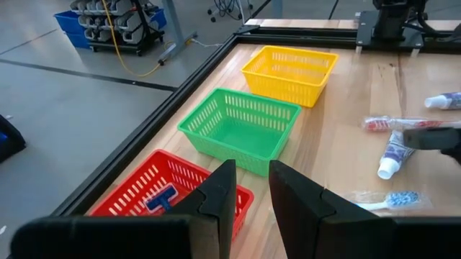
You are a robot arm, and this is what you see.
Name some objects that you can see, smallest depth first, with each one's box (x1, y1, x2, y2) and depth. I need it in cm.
- wrapped blue toothbrush: [356, 191, 424, 211], 25.9 cm
- red plastic basket: [89, 150, 254, 240], 31.7 cm
- black metal rack: [53, 25, 461, 216], 31.8 cm
- toothpaste tube: [424, 92, 461, 109], 35.8 cm
- green plastic basket: [178, 88, 301, 176], 39.1 cm
- yellow plastic basket: [241, 46, 339, 107], 48.1 cm
- black metal rack: [89, 0, 164, 56], 301.0 cm
- blue plastic bin: [54, 11, 84, 35], 311.9 cm
- blue plastic bin: [151, 9, 166, 29], 316.6 cm
- blue plastic bin: [66, 33, 90, 49], 330.6 cm

